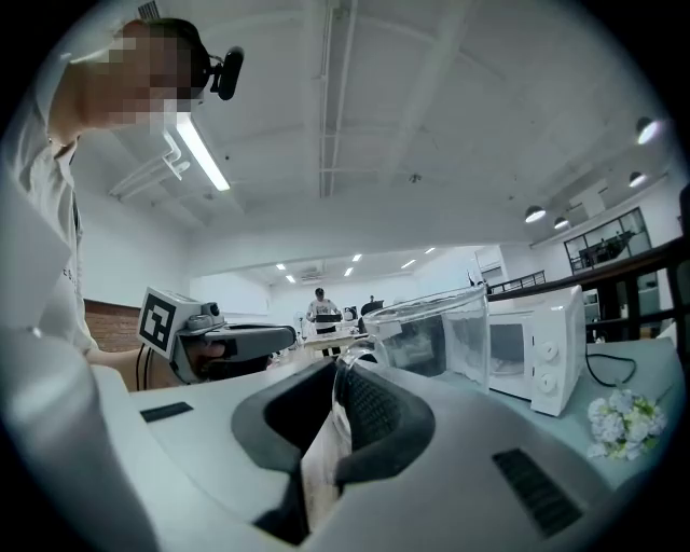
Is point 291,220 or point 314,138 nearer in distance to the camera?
point 314,138

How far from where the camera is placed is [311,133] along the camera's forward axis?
171.3 cm

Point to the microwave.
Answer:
[533, 347]

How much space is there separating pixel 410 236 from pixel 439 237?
735 millimetres

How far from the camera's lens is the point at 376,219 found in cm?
306.8

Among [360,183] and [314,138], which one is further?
[360,183]

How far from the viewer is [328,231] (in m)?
2.941

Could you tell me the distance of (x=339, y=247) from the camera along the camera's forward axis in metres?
2.926

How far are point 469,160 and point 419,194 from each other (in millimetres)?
1285

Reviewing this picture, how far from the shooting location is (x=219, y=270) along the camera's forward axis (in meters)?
2.628

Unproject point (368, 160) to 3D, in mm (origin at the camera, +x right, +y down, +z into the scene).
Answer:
(400, -1953, 2420)

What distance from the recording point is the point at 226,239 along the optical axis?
2.722 m

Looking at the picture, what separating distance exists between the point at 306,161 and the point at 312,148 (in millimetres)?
272

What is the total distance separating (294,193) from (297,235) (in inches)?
34.12

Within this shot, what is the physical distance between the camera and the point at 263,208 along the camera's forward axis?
2.865m

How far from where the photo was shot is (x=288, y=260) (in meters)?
2.810

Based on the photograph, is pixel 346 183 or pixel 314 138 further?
pixel 346 183

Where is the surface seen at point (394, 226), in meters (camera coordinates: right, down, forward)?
(0.981, -0.956, 3.091)

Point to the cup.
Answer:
(436, 327)
